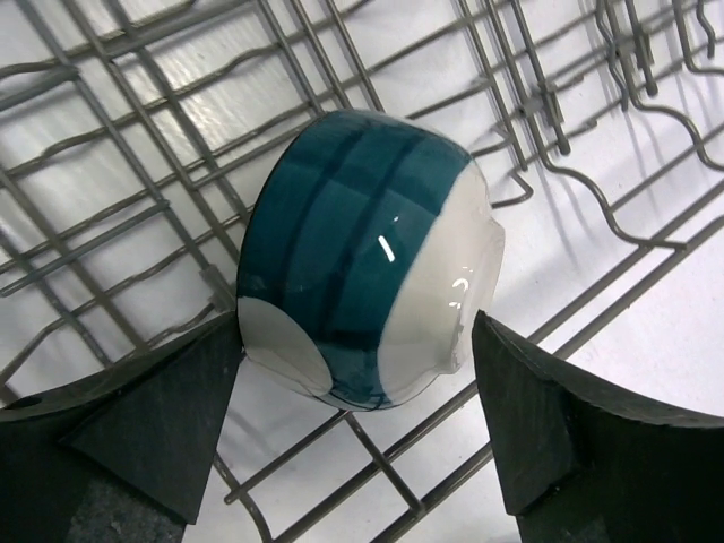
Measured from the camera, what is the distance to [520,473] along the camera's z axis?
9.9cm

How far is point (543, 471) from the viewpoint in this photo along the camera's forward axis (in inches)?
3.39

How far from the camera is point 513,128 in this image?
0.847 ft

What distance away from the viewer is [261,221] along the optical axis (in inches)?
4.92

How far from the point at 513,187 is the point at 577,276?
0.281 feet

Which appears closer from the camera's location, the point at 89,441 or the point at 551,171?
the point at 89,441

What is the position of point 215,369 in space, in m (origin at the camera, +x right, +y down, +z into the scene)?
(-0.044, 0.028, 0.124)

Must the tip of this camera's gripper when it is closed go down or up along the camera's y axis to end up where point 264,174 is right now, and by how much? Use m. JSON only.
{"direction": "up", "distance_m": 0.062}

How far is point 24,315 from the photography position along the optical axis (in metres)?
0.178

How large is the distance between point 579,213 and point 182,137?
0.245m

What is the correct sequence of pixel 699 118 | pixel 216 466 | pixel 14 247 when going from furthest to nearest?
pixel 699 118, pixel 216 466, pixel 14 247

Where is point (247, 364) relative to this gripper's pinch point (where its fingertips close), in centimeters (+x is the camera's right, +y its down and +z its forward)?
(-5.6, 2.9, 7.2)

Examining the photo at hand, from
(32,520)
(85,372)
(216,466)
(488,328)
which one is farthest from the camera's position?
(216,466)

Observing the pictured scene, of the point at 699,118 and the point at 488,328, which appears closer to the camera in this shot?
the point at 488,328

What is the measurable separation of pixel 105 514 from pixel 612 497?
82 millimetres

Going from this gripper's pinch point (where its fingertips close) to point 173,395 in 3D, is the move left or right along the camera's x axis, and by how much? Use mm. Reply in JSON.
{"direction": "left", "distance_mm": 39}

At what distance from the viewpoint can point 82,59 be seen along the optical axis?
6.68 inches

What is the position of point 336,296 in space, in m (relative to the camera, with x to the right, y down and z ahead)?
(-0.009, 0.007, 0.118)

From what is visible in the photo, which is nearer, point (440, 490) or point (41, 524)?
point (41, 524)

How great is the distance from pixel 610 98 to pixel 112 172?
0.290 m

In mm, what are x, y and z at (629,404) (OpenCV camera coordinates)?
(44, 23, 75)

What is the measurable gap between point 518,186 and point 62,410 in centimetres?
25.5

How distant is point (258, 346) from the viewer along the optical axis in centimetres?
13.8

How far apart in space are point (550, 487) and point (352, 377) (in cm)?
6.1

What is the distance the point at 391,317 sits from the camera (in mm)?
119

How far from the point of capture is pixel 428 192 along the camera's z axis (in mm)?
119

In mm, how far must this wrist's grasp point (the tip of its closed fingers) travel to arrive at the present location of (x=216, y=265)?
86
